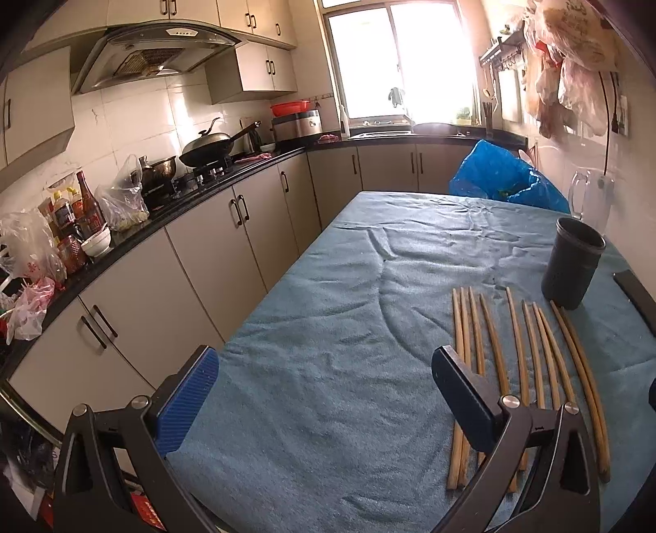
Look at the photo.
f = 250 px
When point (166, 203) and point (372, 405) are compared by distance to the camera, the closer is point (372, 405).
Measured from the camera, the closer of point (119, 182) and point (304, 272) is point (304, 272).
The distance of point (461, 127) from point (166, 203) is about 199 centimeters.
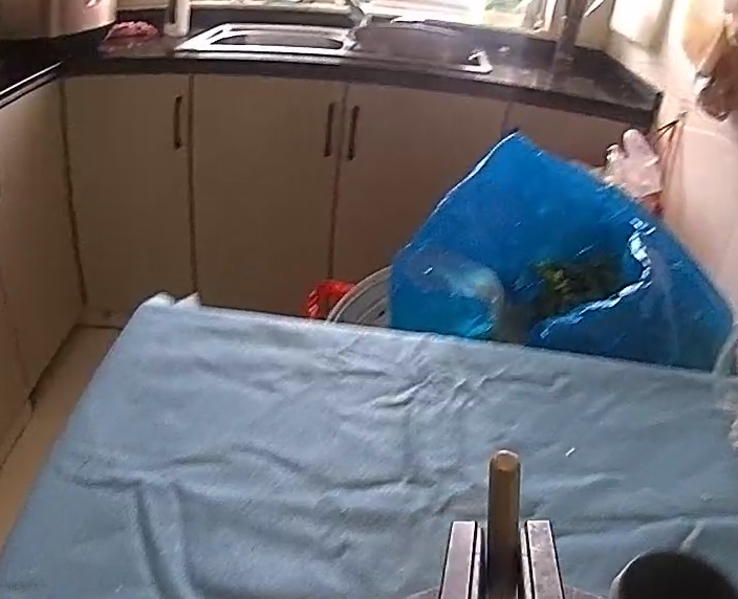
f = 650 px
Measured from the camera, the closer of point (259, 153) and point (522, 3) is point (259, 153).
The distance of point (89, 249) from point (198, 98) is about 54 centimeters.
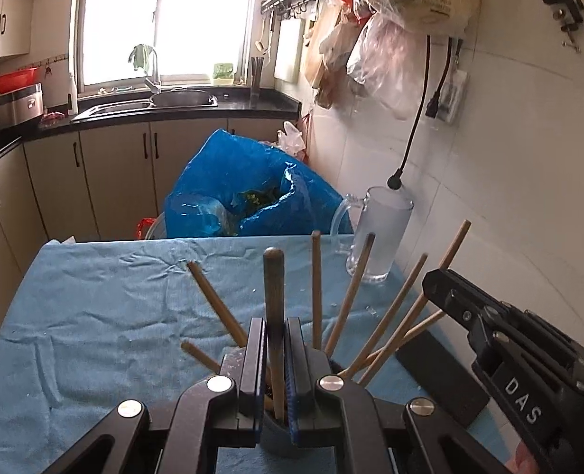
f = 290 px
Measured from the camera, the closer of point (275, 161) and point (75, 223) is point (275, 161).
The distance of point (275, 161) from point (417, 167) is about 37 centimeters.
